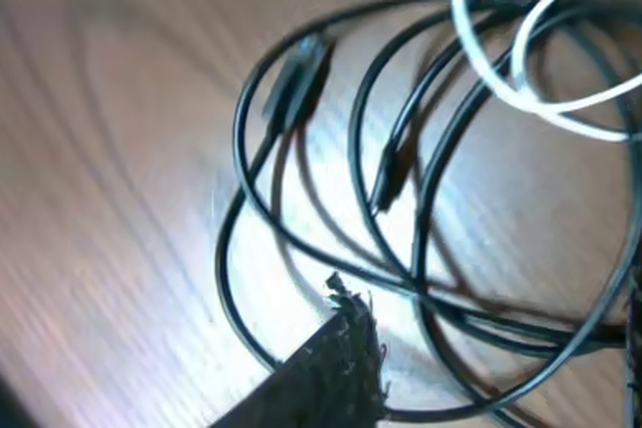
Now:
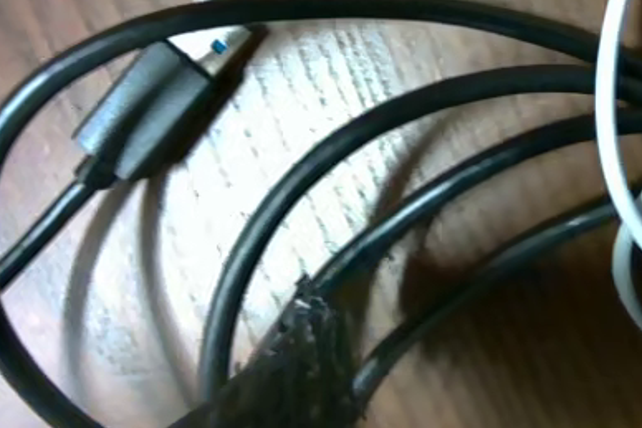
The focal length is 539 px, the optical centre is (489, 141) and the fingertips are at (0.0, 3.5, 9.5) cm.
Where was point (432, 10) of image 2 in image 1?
[405, 0]
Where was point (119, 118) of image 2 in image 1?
[281, 95]
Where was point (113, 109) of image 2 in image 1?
[277, 92]
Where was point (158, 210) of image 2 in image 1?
[304, 146]
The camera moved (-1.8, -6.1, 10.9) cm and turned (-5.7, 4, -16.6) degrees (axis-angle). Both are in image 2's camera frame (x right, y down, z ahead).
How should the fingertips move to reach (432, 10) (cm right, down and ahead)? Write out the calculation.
Match in image 1: (405, 0)
Lens distortion: small
Corrected for the turn = (405, 0) rotated by (5.7, -4, 16.6) degrees = (417, -85)
Shift in y = -85 − 10 = -95 px
Pixels from centre = -85 − 141 = -226 px
Depth = (focal length × move down − pixels from centre × move ahead) / shift = (539 × (-6.1) − (-226) × 10.9) / (-95) = (-3287.9 − (-2463.4)) / (-95) = -824.5 / (-95) = 8.7 cm
Right of the camera = (x − centre x) × depth / focal length = (432 − 489) × 8.7 / 539 = -0.9 cm
Down from the camera = (y − centre y) × depth / focal length = (10 − 141) × 8.7 / 539 = -2.1 cm
Offset = (right, down, depth) − fingertips = (-0.9, -2.1, 8.7) − (0.0, 3.5, 9.5) = (-0.9, -5.6, -0.8) cm
Is that point where the fingertips would close? no
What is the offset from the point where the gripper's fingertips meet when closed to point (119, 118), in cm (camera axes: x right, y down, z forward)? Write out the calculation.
Match in image 1: (281, 95)
Lens distortion: small
Corrected for the turn = (281, 95) rotated by (5.7, -4, 16.6) degrees = (264, -27)
Shift in x = 264 − 119 = 145 px
Pixels from centre = 264 − 489 = -225 px
Depth = (focal length × move right − pixels from centre × move ahead) / shift = (539 × (-1.8) − (-225) × 10.9) / 145 = (-970.2 − (-2452.5)) / 145 = 1482.3 / 145 = 10.2 cm
Right of the camera = (x − centre x) × depth / focal length = (119 − 489) × 10.2 / 539 = -7.0 cm
Down from the camera = (y − centre y) × depth / focal length = (118 − 141) × 10.2 / 539 = -0.4 cm
Offset = (right, down, depth) − fingertips = (-7.0, -0.4, 10.2) − (0.0, 3.5, 9.5) = (-7.0, -3.9, 0.7) cm
Is that point where the fingertips would close? no
